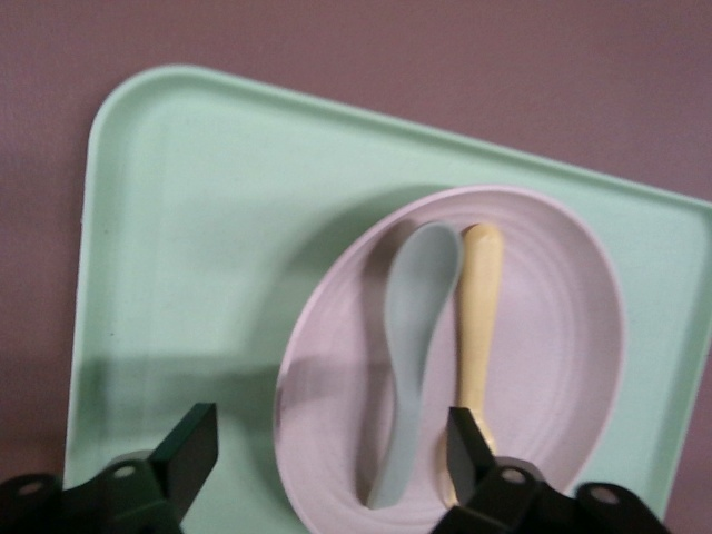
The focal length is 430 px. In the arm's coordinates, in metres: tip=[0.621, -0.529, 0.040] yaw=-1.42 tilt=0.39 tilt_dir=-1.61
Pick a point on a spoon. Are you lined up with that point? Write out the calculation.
Spoon: pixel (415, 334)
Where the gripper would land: (313, 405)
Gap right in the image ≈ 0.045 m
Gap up in the image ≈ 0.029 m
Image right, in the arm's axes = (cos(yaw), sin(yaw)) = (cos(-1.42), sin(-1.42)) = (0.150, -0.989)
Image up, in the arm's axes = (-sin(yaw), cos(yaw)) = (0.989, 0.150)
Move = gap right × image right + gap up × image up = 0.045 × (0.150, -0.989) + 0.029 × (0.989, 0.150) = (0.035, -0.040) m
Target = tip + move = (0.621, -0.529) + (0.035, -0.040) = (0.656, -0.569) m
Distance to move = √(0.035² + (-0.040)²) = 0.053 m
Lined up (within 0.02 m)? 0.053 ≥ 0.02, so no
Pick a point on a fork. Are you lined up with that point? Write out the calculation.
Fork: pixel (478, 323)
Where the gripper would land: (313, 405)
Gap right in the image ≈ 0.080 m
Gap up in the image ≈ 0.029 m
Image right, in the arm's axes = (cos(yaw), sin(yaw)) = (cos(-1.42), sin(-1.42)) = (0.150, -0.989)
Image up, in the arm's axes = (-sin(yaw), cos(yaw)) = (0.989, 0.150)
Move = gap right × image right + gap up × image up = 0.080 × (0.150, -0.989) + 0.029 × (0.989, 0.150) = (0.041, -0.075) m
Target = tip + move = (0.621, -0.529) + (0.041, -0.075) = (0.662, -0.604) m
Distance to move = √(0.041² + (-0.075)²) = 0.085 m
Lined up (within 0.02 m)? 0.085 ≥ 0.02, so no
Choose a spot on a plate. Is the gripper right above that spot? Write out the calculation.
Plate: pixel (556, 356)
Where the gripper would land: (313, 405)
Gap right in the image ≈ 0.136 m
Gap up in the image ≈ 0.003 m
Image right, in the arm's axes = (cos(yaw), sin(yaw)) = (cos(-1.42), sin(-1.42)) = (0.150, -0.989)
Image up, in the arm's axes = (-sin(yaw), cos(yaw)) = (0.989, 0.150)
Move = gap right × image right + gap up × image up = 0.136 × (0.150, -0.989) + 0.003 × (0.989, 0.150) = (0.023, -0.134) m
Target = tip + move = (0.621, -0.529) + (0.023, -0.134) = (0.644, -0.663) m
Distance to move = √(0.023² + (-0.134)²) = 0.136 m
Lined up (within 0.02 m)? 0.136 ≥ 0.02, so no
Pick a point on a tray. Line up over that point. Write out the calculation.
Tray: pixel (200, 256)
Where the gripper would land: (313, 405)
Gap right in the image ≈ -0.041 m
Gap up in the image ≈ 0.067 m
Image right, in the arm's axes = (cos(yaw), sin(yaw)) = (cos(-1.42), sin(-1.42)) = (0.150, -0.989)
Image up, in the arm's axes = (-sin(yaw), cos(yaw)) = (0.989, 0.150)
Move = gap right × image right + gap up × image up = -0.041 × (0.150, -0.989) + 0.067 × (0.989, 0.150) = (0.060, 0.051) m
Target = tip + move = (0.621, -0.529) + (0.060, 0.051) = (0.681, -0.478) m
Distance to move = √(0.060² + 0.051²) = 0.079 m
Lined up before the move (within 0.02 m)? 0.079 ≥ 0.02, so no
